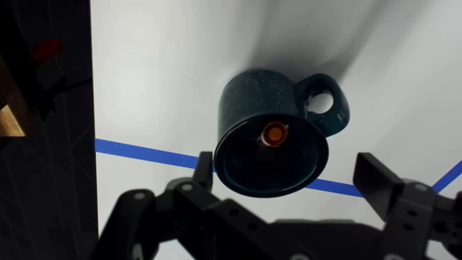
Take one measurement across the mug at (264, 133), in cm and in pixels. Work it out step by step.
Physical span ≈ 9.3 cm
Endpoints: (218, 130), (325, 138)
Apparent span = √((325 − 218)² + (138 − 130)²) = 107 px
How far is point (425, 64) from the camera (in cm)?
28.9
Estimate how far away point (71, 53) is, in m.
1.090
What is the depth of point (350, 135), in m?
0.350
